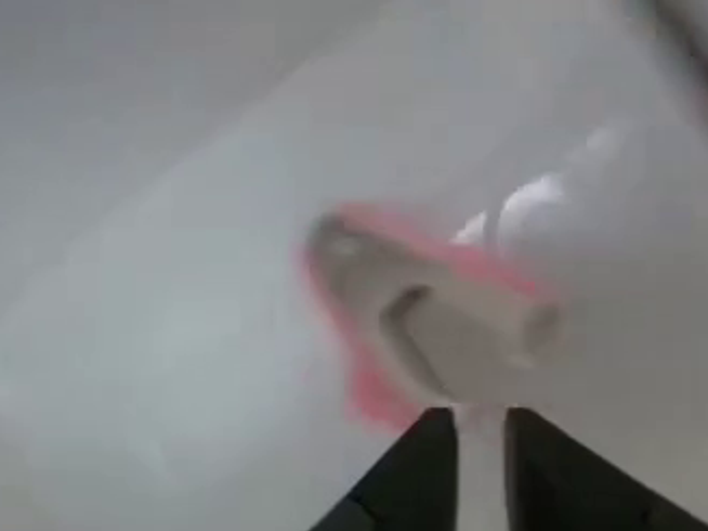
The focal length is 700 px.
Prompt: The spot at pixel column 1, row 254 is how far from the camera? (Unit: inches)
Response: Close to 8.0 in.

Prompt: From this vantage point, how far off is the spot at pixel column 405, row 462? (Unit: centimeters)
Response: 8.2 cm, roughly.

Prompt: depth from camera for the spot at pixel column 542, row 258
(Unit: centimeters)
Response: 16.0 cm or so.

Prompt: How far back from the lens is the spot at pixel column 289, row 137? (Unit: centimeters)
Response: It's 17.6 cm away.

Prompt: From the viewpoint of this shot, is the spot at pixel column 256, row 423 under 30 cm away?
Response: Yes.

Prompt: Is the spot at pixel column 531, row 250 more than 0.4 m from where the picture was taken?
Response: No.

